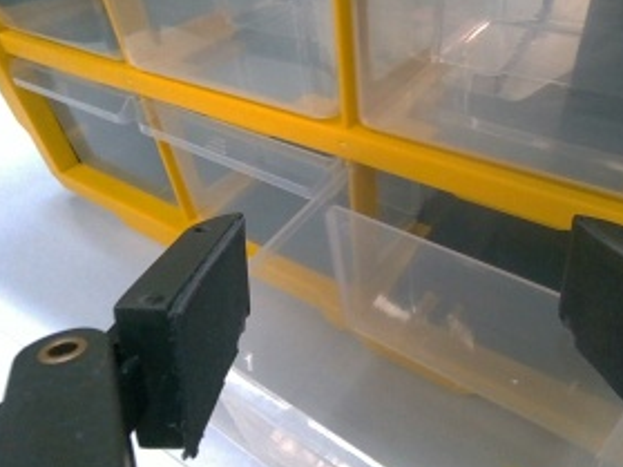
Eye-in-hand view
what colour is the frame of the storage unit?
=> the frame is yellow.
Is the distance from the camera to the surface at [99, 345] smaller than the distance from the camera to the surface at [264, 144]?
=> Yes
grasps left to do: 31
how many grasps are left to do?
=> 31 grasps
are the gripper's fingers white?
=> no, they're black
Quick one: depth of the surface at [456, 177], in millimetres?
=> Looks like 153 mm.
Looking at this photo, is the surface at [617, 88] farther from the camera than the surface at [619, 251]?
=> Yes
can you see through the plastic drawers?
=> yes, the drawers are made of see-through plastic.
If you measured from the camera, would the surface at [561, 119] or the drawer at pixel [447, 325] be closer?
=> The surface at [561, 119] is the nearer one.
